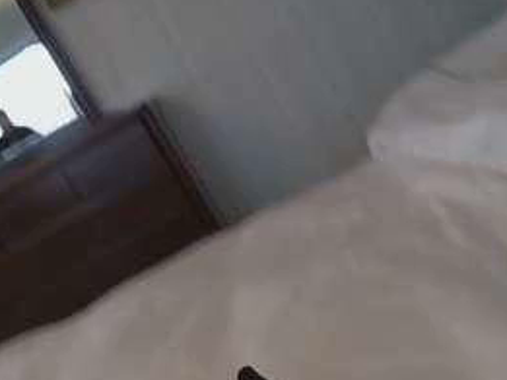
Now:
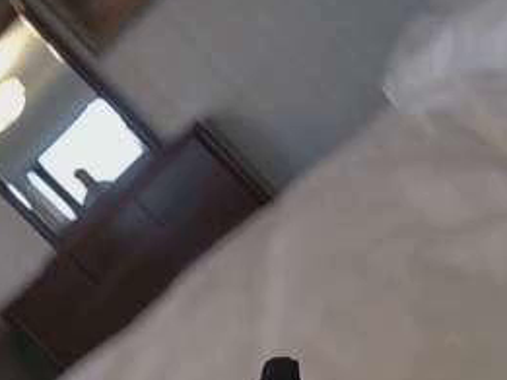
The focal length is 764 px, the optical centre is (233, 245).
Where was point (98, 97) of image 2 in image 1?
[42, 47]
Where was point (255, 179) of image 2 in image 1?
[192, 177]
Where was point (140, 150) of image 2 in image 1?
[75, 114]
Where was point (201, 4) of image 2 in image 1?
out of view
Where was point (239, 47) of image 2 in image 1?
[204, 36]
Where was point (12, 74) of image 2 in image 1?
out of view
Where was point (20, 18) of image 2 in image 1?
out of view
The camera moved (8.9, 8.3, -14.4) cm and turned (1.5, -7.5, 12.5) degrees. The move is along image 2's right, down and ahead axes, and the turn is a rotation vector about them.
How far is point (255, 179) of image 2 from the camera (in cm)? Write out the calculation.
Match in image 1: (192, 177)
Lens distortion: small
With the camera's turn undone = (192, 177) rotated by (-1.5, 7.5, -12.5) degrees = (280, 197)
Disparity in x = 280 − 255 = 25 px
Pixels from centre = 280 − 233 = 47 px
Depth = (focal length × move right − pixels from centre × move ahead) ÷ disparity = (764 × 8.9 − 47 × (-14.4)) ÷ 25 = (6799.6 − (-676.8)) ÷ 25 = 7476.4 ÷ 25 = 299.1 cm
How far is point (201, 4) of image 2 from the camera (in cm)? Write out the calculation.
Match in image 1: out of view, so can't triangulate
Depth by eye ≈ 335.1 cm
